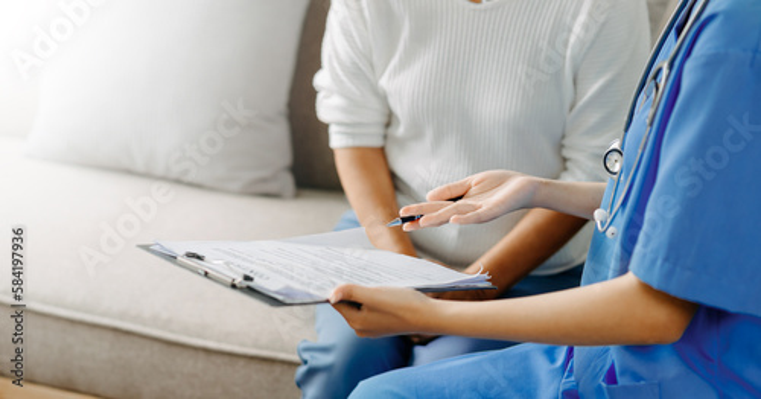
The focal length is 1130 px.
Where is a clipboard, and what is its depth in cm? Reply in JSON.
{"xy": [226, 284], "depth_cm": 100.1}
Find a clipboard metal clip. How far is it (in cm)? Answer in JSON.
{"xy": [215, 270], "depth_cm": 102.1}
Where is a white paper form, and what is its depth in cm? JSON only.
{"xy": [324, 265], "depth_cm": 108.3}
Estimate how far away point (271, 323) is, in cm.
140.7
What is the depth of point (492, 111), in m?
1.431
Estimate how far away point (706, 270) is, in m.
0.927
